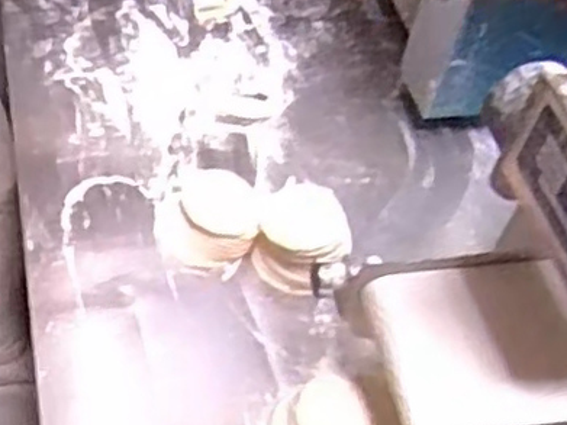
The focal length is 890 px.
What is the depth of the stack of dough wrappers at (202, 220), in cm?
79.1
